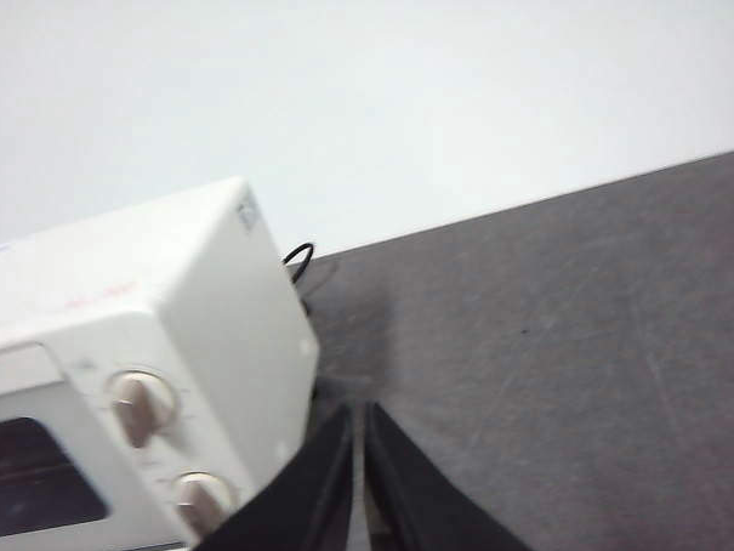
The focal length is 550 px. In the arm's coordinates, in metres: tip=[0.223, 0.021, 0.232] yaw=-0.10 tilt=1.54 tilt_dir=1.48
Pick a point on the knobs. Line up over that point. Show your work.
Knobs: pixel (143, 407)
Spot straight below the gripper: below the picture
Offset right in the picture ≈ -0.131 m
Offset up in the picture ≈ 0.132 m
Picture right, in the arm's axes = (cos(yaw), sin(yaw)) = (cos(-0.10), sin(-0.10)) = (0.995, -0.100)
Picture up, in the arm's axes = (-sin(yaw), cos(yaw)) = (0.100, 0.995)
Move = offset right × picture right + offset up × picture up = -0.131 × (0.995, -0.100) + 0.132 × (0.100, 0.995) = (-0.117, 0.144) m
Target = tip + move = (0.223, 0.021) + (-0.117, 0.144) = (0.106, 0.165) m
Distance to move = √((-0.117)² + 0.144²) = 0.186 m
Lined up to begin with (within 0.02 m)? 0.186 ≥ 0.02, so no
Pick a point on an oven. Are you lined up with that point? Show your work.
Oven: pixel (141, 365)
Spot straight below the gripper: below the picture
Offset right in the picture ≈ -0.124 m
Offset up in the picture ≈ 0.138 m
Picture right, in the arm's axes = (cos(yaw), sin(yaw)) = (cos(-0.10), sin(-0.10)) = (0.995, -0.100)
Picture up, in the arm's axes = (-sin(yaw), cos(yaw)) = (0.100, 0.995)
Move = offset right × picture right + offset up × picture up = -0.124 × (0.995, -0.100) + 0.138 × (0.100, 0.995) = (-0.110, 0.150) m
Target = tip + move = (0.223, 0.021) + (-0.110, 0.150) = (0.113, 0.171) m
Distance to move = √((-0.110)² + 0.150²) = 0.186 m
Lined up (within 0.02 m)? 0.186 ≥ 0.02, so no
